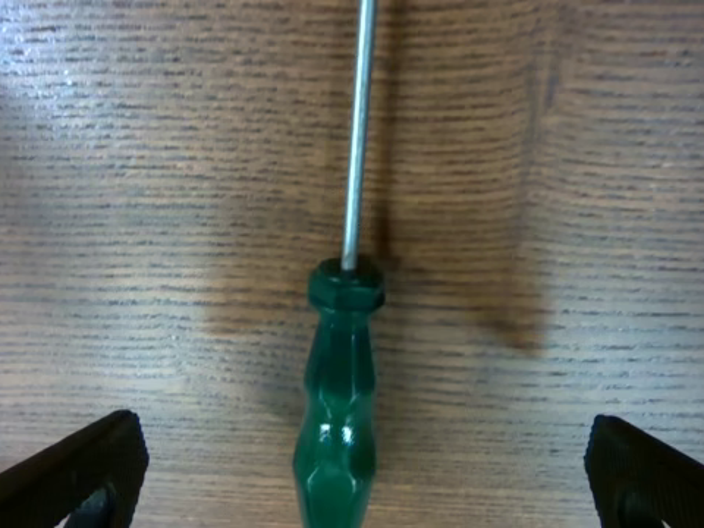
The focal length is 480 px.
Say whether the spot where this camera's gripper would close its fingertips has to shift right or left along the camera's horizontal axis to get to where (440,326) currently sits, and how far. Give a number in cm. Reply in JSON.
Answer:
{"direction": "right", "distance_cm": 1.8}

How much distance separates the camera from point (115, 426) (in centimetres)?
8.6

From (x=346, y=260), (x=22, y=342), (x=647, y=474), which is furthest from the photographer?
(x=22, y=342)

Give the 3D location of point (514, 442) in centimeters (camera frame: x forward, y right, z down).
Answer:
(12.2, 4.2, 4.6)

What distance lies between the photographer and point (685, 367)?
10.9 centimetres

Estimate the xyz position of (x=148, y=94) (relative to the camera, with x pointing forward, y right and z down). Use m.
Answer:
(0.093, -0.039, -0.033)

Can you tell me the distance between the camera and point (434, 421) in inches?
4.74

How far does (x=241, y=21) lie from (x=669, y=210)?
9.2 cm

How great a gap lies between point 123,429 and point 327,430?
3.9 cm

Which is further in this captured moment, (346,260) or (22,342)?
(22,342)

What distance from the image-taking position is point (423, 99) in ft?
0.294

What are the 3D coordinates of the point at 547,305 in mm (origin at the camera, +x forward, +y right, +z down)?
(105, 44, 9)

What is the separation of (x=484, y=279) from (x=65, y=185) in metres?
0.092

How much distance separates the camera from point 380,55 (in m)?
0.087

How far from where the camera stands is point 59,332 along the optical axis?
117 millimetres

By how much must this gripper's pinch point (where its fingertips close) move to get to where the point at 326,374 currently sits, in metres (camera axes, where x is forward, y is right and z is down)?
(0.004, -0.008, -0.012)

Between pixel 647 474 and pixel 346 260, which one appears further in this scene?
pixel 346 260

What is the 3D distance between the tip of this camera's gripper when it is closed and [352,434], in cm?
0.8

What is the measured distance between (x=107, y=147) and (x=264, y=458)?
0.087 meters

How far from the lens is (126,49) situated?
0.295 feet

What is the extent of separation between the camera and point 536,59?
0.086m

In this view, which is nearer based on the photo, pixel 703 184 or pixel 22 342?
pixel 703 184

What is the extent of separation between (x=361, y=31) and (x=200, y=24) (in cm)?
3.0

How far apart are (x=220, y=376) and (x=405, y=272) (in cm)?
5.3

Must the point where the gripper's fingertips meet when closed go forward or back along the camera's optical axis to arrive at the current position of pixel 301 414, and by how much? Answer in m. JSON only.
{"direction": "forward", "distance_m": 0.028}

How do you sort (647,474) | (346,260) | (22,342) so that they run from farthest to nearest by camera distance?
(22,342)
(346,260)
(647,474)

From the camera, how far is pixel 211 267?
10.7 centimetres
